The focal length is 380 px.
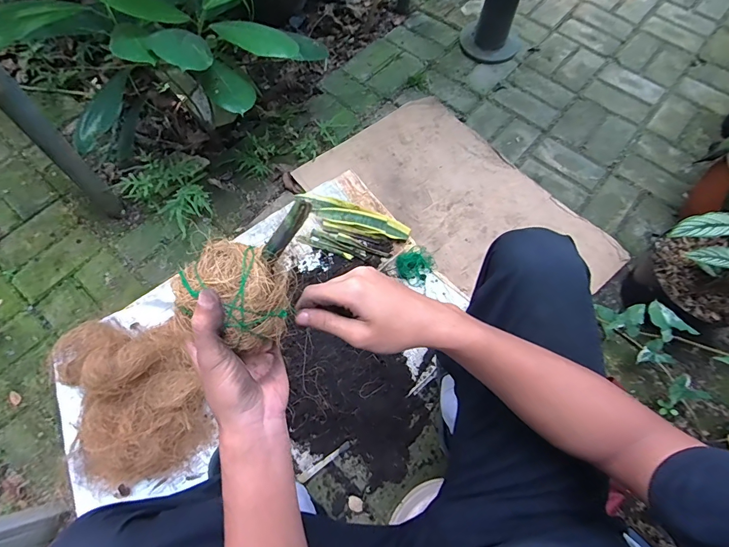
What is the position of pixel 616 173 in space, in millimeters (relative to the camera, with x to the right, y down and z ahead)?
(697, -277, 1063)

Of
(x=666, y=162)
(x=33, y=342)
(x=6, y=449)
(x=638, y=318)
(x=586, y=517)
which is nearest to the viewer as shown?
(x=586, y=517)

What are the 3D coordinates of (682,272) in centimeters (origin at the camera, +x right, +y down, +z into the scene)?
(64.4, -0.1, 77.9)

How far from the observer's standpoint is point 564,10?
1.335 m

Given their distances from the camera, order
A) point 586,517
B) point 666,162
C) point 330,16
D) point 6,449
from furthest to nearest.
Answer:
point 330,16 → point 666,162 → point 6,449 → point 586,517

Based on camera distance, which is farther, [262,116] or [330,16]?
[330,16]

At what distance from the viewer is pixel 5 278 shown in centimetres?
91.1

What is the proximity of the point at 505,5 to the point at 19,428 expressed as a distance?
1.599 m

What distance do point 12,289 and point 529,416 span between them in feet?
3.706

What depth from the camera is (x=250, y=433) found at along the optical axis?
306 millimetres

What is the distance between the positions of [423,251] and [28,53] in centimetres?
129.1

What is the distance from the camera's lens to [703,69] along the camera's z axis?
1240 mm

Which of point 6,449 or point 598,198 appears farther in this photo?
point 598,198

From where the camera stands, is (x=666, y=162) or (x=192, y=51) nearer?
(x=192, y=51)

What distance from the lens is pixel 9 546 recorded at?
596 millimetres

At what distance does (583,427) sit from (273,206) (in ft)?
2.780

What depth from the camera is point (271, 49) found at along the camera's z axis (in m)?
0.753

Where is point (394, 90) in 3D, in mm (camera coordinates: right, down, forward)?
(92, -559, 1170)

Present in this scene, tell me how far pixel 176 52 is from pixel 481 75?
0.938 metres

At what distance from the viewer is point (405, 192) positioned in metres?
1.009

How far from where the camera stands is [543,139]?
3.652 ft

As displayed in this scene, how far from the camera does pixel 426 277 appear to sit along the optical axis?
3.018 feet

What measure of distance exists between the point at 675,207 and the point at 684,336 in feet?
2.045
